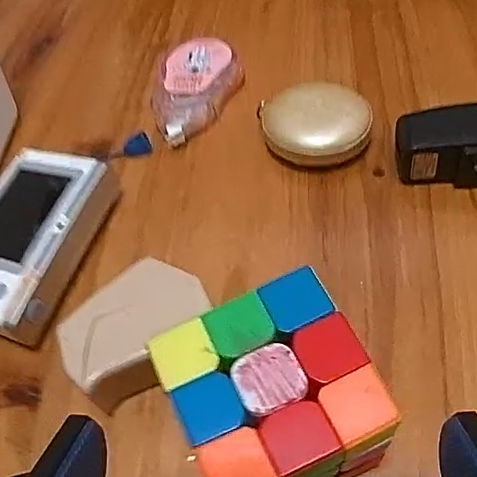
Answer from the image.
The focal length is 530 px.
If you cut the photo vertically between the pink tape dispenser and the black charger, would the black charger be on the left-hand piece?
no
A horizontal scan of the image sees the black charger before the pink tape dispenser. At which edge, left or right, does the scan finish?
left
Suppose a haze effect is added that grows stronger toward the top of the picture; which of the white handheld or the cube at pixel 274,388 looks hazier?
the white handheld
Which side of the white handheld would I tap, left or right as seen in the image, to move it closer to the cube at pixel 274,388?
left
If the picture were mirrored top-to-bottom, would the black charger then sit nearer the top edge than the white handheld?
no
If both were the same real size, which would look smaller in the photo: the white handheld or the cube at pixel 274,388?
the white handheld
